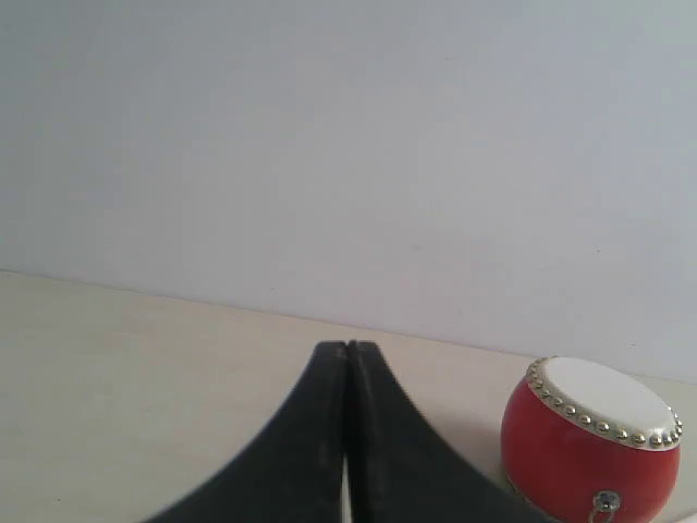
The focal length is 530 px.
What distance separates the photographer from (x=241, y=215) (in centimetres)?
66.7

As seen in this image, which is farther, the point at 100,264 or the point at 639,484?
the point at 100,264

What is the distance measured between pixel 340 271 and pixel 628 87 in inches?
15.89

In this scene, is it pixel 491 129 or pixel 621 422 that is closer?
pixel 621 422

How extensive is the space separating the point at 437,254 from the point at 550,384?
27.4 cm

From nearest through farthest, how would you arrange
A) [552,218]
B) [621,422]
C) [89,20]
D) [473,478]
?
1. [473,478]
2. [621,422]
3. [89,20]
4. [552,218]

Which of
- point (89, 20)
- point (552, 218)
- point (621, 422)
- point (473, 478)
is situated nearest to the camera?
point (473, 478)

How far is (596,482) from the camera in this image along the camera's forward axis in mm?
417

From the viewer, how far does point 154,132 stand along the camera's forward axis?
0.63 m

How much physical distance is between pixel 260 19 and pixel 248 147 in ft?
0.47

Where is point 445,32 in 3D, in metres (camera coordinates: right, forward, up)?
(0.110, 0.596, 0.227)

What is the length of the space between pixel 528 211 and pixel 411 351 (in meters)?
0.23

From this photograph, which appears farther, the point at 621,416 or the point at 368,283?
the point at 368,283

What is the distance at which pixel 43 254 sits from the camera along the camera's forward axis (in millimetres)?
682

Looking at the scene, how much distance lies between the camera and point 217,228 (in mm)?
672

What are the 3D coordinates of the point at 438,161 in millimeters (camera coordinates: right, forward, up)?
(111, 649, 92)

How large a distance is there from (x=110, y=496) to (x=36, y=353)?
0.22m

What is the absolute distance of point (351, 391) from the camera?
0.315 ft

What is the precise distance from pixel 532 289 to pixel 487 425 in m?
0.23

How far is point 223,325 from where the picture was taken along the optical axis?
25.75 inches

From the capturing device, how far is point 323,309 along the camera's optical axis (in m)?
0.72

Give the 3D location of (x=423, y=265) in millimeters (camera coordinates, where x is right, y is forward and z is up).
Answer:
(100, 697, -36)

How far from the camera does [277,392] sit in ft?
1.75
